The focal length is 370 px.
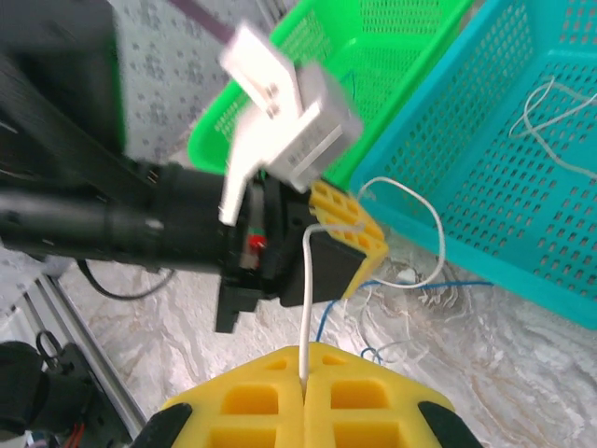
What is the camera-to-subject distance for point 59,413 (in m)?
0.42

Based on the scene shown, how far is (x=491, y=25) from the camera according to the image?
361mm

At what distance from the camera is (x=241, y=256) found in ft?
0.54

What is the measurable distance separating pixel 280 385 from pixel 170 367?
0.42 meters

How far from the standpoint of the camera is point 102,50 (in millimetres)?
118

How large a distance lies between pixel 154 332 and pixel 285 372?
18.02 inches

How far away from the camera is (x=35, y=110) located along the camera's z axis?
0.377 ft

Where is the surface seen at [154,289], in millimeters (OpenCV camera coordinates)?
(-206, 92, 514)

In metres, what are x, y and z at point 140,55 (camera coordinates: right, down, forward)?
(-0.292, -0.309, 0.662)

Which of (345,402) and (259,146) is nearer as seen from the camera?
(345,402)

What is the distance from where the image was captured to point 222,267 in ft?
0.61

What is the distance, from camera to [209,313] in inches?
17.85

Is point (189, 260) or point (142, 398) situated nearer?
point (189, 260)

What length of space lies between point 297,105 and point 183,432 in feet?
0.37

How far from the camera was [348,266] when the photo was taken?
193 mm

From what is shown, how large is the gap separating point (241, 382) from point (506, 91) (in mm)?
458

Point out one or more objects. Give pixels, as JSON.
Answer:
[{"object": "white cable", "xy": [308, 289]}]

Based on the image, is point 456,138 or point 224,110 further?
point 224,110
